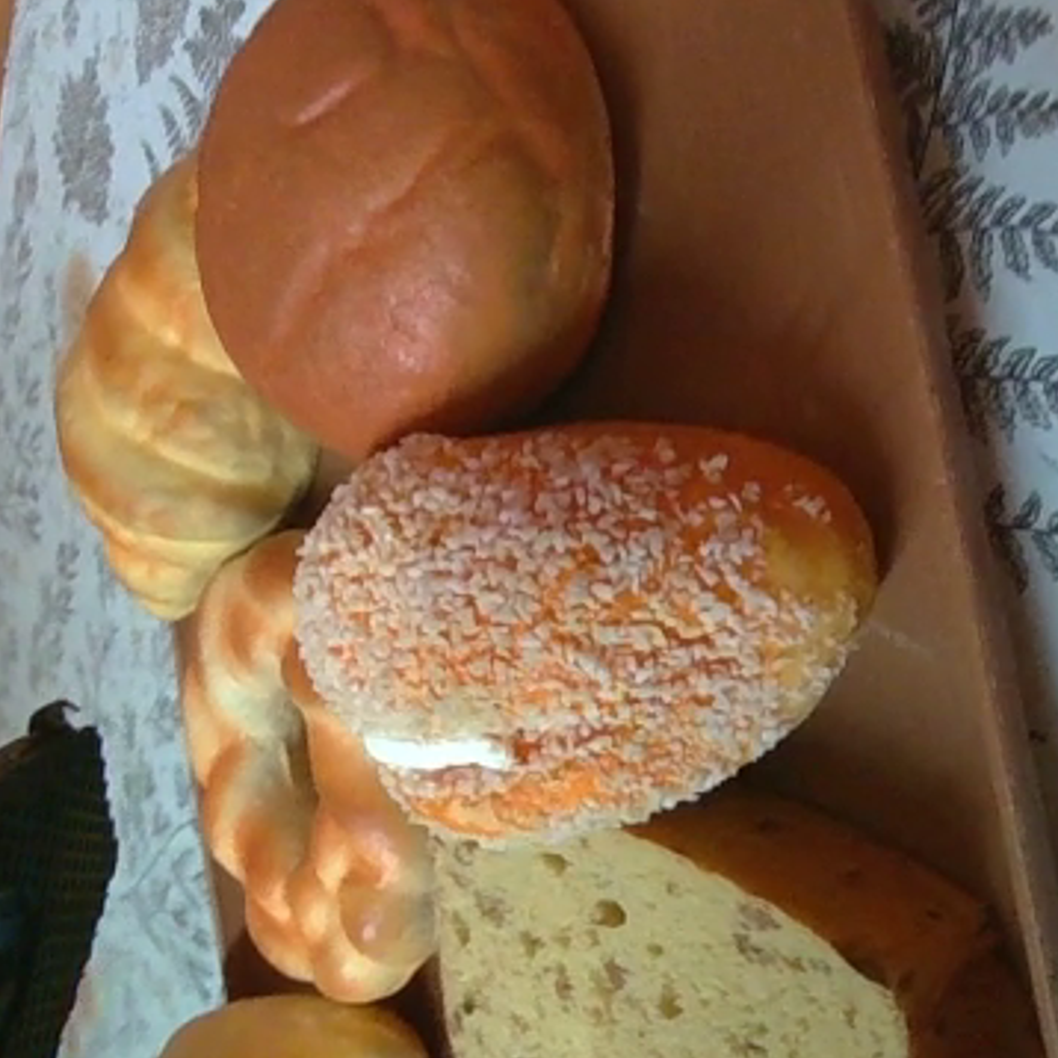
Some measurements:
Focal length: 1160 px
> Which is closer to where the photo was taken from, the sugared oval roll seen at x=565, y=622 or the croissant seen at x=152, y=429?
sugared oval roll
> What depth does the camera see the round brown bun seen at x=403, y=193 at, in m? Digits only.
0.171
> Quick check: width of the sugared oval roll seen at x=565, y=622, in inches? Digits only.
2.1
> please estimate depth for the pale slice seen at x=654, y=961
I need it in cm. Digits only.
16.9
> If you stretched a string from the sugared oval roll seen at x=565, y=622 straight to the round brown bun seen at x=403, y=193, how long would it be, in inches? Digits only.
2.7
